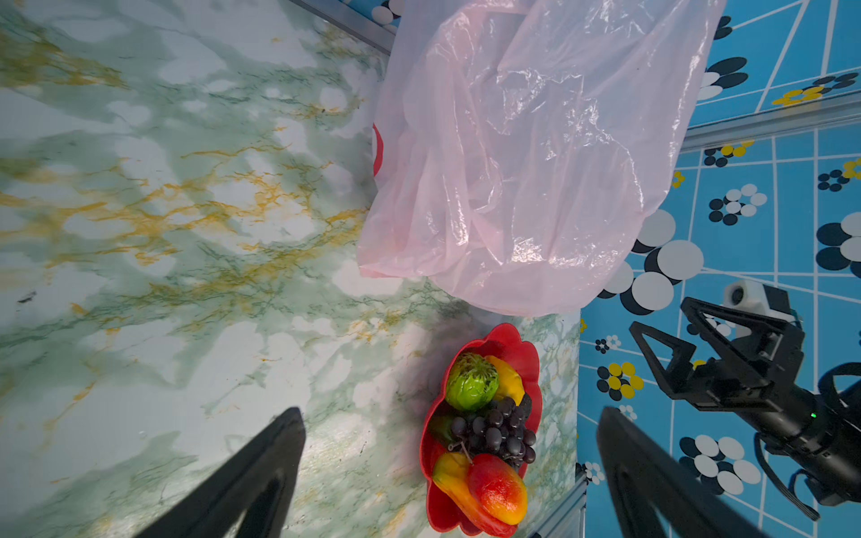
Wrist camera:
Hey, is the hand aimed at the plastic bag at (536,103) to within about 50 millimetres? Answer yes or no.
no

How far does the red dish at (503,344) lie from the point of view of this shot? Reply in plain English.
That's 464 millimetres.

Side offset from my fingertips to the red dish at (503,344)? Reply in plain English.
Approximately 89 millimetres to the right.

